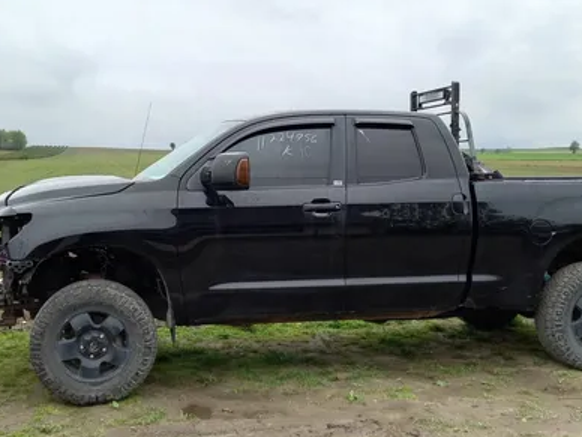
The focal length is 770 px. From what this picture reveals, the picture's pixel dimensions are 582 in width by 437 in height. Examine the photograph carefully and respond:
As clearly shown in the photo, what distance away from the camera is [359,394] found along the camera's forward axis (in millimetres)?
5329

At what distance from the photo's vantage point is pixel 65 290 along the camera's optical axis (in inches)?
203

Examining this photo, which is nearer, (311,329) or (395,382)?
(395,382)

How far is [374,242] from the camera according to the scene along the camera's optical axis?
18.2ft

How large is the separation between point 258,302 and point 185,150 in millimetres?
1279

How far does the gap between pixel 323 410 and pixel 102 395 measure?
1471mm

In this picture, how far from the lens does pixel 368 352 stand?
6522 mm

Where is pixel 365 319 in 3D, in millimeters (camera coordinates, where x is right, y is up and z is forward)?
(554, -754, 5761)

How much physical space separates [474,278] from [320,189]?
137cm

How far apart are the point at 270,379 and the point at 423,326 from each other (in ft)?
7.62

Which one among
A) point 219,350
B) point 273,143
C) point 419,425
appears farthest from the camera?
point 219,350

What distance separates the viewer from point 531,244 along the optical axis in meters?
5.84

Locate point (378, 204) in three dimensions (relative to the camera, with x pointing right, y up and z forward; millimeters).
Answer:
(628, 96, 5532)

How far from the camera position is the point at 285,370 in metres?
5.94

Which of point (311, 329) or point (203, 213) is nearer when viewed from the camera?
point (203, 213)

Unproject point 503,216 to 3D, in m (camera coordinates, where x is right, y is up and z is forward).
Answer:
(1.58, 0.01, 5.76)

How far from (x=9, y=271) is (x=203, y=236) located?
4.34ft

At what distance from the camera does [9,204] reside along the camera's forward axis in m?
5.25

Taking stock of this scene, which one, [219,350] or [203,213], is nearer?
[203,213]

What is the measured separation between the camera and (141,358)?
16.8ft

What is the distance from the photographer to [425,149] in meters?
5.78

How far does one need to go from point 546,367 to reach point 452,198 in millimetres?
1611

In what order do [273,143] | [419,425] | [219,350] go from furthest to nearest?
1. [219,350]
2. [273,143]
3. [419,425]
